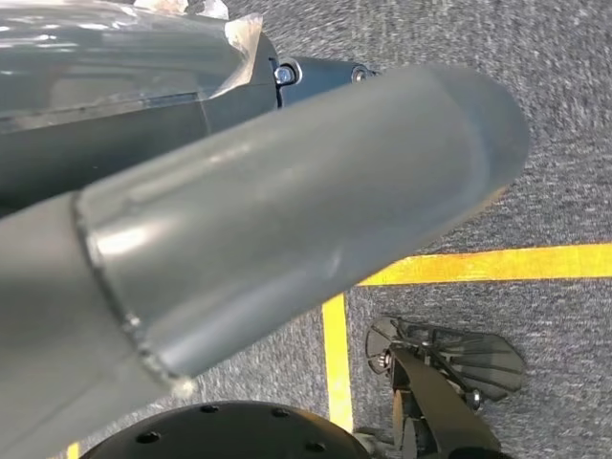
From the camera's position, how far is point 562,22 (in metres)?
0.144

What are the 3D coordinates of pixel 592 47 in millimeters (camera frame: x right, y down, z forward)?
(104, -67, 139)

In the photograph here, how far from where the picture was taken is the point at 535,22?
5.84 inches

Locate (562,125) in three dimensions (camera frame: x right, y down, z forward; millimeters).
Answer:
(96, -39, 144)

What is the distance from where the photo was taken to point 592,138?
0.140m

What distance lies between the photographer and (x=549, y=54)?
5.76 inches

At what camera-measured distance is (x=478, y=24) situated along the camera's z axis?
159mm

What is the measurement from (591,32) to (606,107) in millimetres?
28

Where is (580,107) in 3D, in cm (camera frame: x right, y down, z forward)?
(10.1, -4.5, 14.2)

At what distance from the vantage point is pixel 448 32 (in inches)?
6.49

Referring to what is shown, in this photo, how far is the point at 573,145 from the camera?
14.2 centimetres

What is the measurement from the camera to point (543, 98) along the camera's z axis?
0.484 feet

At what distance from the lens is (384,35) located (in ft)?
0.585
